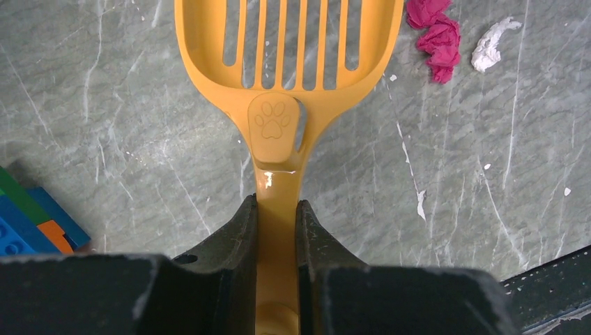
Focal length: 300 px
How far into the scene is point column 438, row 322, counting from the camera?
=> 3.1 cm
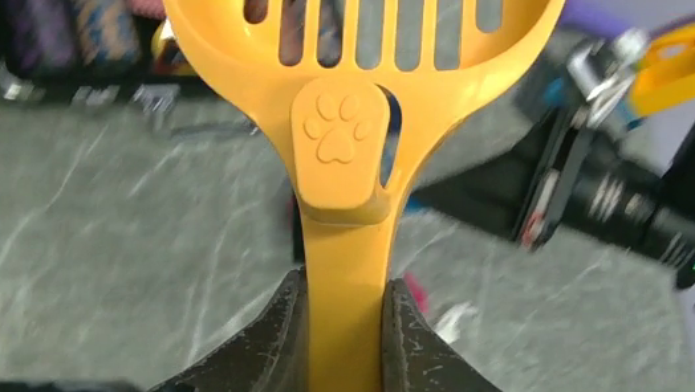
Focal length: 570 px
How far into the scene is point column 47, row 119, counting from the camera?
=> 43.6 cm
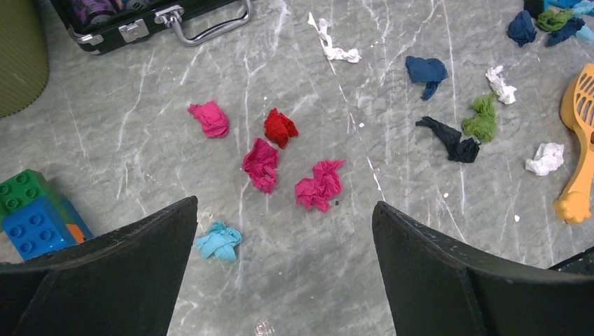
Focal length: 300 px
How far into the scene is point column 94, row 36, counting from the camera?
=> 32.2 cm
